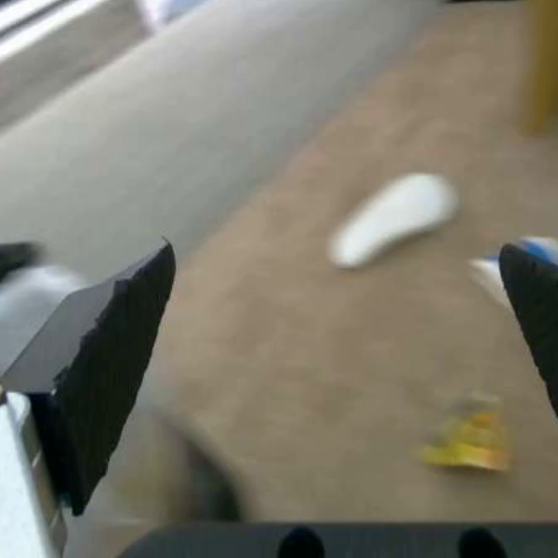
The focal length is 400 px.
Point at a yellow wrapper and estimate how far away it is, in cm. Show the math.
Position in the image: (466, 443)
Opposite edges: (465, 467), (471, 395)
Apparent size = √((471 − 465)² + (467 − 395)²) = 72 px
True size ≈ 9.3 cm
Depth = focal length × true size / apparent size = 400 × 9.3 / 72 = 51.7 cm
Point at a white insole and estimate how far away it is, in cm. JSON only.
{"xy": [396, 215], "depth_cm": 79.2}
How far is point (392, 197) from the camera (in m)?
0.817
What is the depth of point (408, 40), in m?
1.417
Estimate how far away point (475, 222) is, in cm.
77.5
